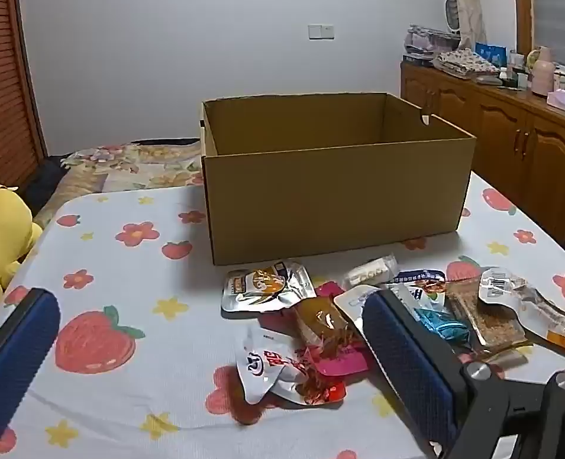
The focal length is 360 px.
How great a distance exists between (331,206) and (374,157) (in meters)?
0.064

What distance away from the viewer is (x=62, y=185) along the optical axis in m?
0.990

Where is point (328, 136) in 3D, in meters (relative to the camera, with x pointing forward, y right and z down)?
(0.562, 0.076, -0.144)

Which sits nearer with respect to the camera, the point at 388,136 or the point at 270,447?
the point at 270,447

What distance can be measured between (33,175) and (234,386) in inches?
43.72

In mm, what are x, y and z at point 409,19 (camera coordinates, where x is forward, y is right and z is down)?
(2057, 925, -1359)

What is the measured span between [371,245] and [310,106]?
0.246 metres

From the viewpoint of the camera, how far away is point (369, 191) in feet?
1.179

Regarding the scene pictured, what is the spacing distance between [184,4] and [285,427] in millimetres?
2139

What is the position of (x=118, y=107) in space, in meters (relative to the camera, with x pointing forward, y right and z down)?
(1.965, -0.992, -0.739)

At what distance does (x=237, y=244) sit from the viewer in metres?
0.362

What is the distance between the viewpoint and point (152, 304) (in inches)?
12.53

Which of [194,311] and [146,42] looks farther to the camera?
[146,42]

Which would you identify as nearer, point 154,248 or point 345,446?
point 345,446

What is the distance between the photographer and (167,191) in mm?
518

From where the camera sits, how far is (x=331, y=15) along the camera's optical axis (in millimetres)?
1959

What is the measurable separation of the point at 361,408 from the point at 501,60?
212.0 cm

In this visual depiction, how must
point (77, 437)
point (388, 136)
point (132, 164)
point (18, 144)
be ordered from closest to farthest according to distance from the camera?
1. point (77, 437)
2. point (388, 136)
3. point (18, 144)
4. point (132, 164)

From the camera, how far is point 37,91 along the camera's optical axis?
176.3cm

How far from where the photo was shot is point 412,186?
37.0 centimetres

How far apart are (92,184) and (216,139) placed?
74.0cm

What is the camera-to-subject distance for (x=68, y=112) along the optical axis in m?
1.896

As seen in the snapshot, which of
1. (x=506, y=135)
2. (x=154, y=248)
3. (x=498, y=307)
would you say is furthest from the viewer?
(x=506, y=135)
